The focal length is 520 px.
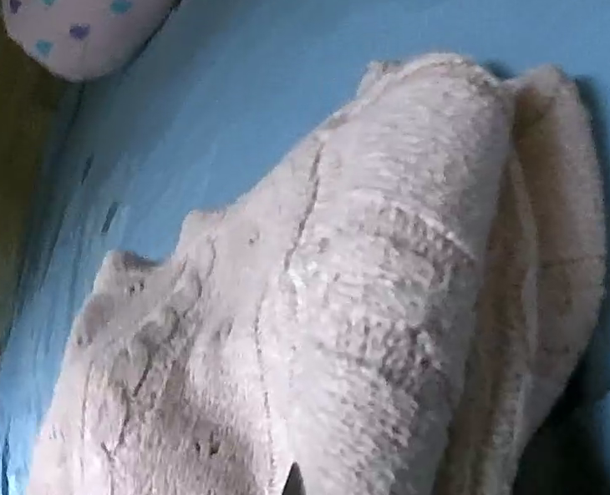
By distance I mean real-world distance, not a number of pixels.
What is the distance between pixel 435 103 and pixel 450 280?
4.9 cm

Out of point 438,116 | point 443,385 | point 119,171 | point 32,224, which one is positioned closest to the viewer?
point 443,385

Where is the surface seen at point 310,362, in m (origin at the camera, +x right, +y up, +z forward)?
(0.001, -0.022, 0.098)

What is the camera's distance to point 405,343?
88 millimetres

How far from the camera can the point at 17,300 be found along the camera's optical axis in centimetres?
119.0

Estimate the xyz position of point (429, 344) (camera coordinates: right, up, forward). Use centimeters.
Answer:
(2.2, -1.7, 8.8)

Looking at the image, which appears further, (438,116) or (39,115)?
(39,115)

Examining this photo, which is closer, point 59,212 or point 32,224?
point 59,212

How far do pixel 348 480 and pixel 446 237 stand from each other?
0.049m

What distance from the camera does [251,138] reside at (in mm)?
318

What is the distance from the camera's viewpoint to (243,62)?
38.8cm

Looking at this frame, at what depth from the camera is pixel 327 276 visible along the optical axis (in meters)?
0.103

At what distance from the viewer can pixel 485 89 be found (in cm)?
12.2

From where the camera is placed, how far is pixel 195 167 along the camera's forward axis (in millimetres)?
389

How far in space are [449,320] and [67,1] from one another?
2.887 feet

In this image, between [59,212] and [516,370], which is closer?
[516,370]

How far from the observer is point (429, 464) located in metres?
0.081

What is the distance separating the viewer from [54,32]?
78.6cm

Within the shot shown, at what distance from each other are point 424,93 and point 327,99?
5.42 inches

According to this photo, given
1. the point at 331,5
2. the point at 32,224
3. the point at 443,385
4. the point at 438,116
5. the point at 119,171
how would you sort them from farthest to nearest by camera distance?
the point at 32,224 → the point at 119,171 → the point at 331,5 → the point at 438,116 → the point at 443,385

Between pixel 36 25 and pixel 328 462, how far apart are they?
0.968 metres

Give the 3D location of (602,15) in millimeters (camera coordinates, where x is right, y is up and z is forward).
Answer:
(92, 83, 137)

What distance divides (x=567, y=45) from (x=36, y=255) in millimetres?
1263
